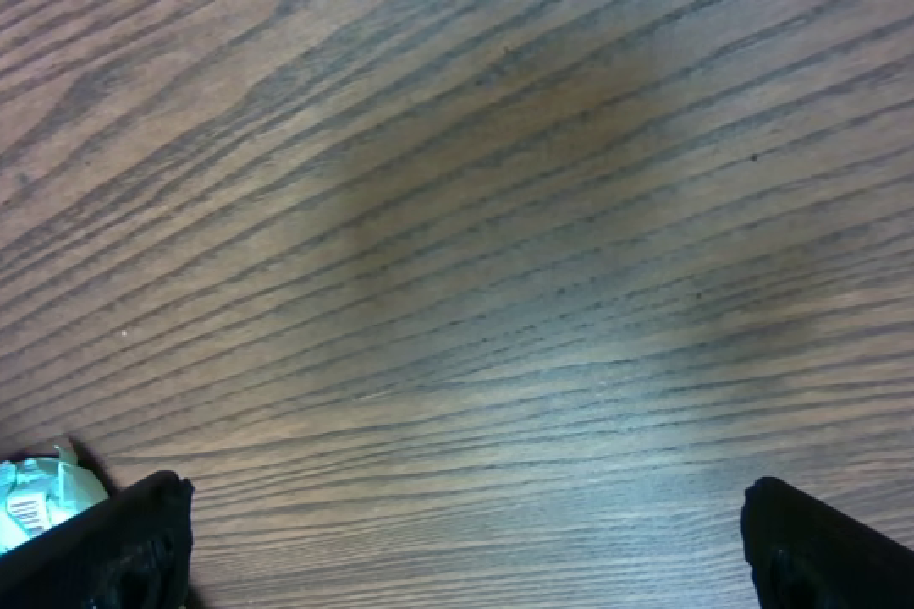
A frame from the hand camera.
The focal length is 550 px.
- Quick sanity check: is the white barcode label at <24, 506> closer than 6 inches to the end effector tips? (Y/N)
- N.
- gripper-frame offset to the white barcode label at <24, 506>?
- Left: 6.6 inches; down: 3.2 inches; forward: 3.1 inches.
